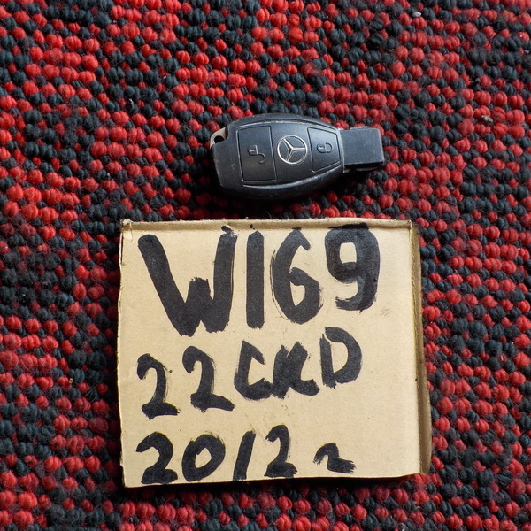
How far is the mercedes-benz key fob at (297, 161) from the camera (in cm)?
27.3
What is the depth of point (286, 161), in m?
0.266
